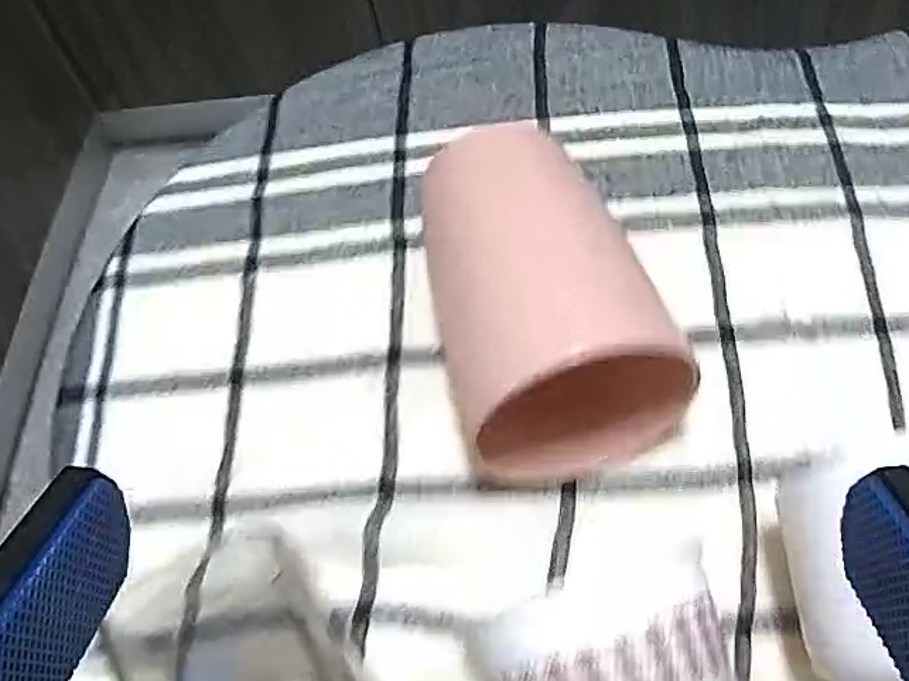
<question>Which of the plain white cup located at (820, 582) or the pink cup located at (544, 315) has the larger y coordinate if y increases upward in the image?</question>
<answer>The pink cup.</answer>
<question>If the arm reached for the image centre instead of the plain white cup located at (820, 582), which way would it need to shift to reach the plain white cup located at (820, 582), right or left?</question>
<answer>Right.</answer>
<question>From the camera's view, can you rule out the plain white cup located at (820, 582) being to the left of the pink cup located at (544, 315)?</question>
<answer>Yes.</answer>
